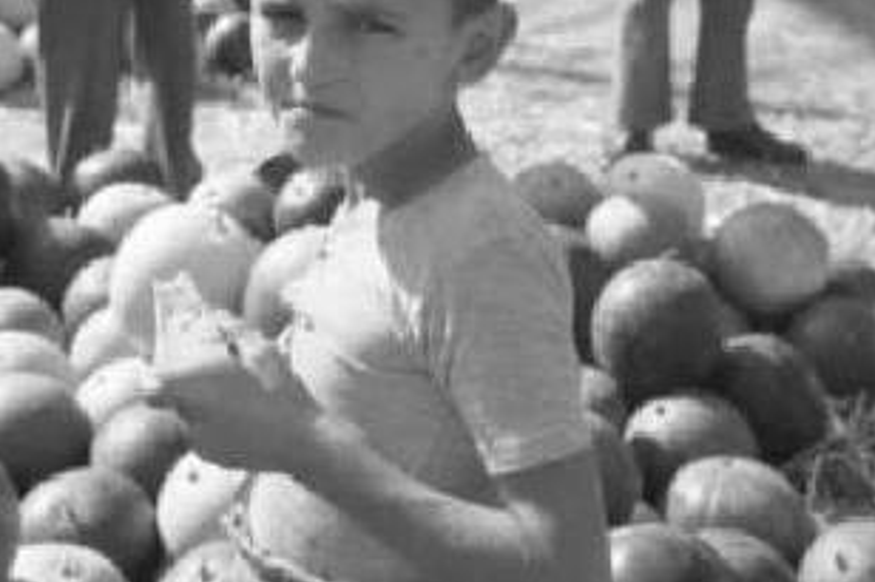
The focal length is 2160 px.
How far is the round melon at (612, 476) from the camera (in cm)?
389.6
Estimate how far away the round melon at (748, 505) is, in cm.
401.2
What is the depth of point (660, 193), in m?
5.23
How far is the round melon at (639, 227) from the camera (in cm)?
501.2
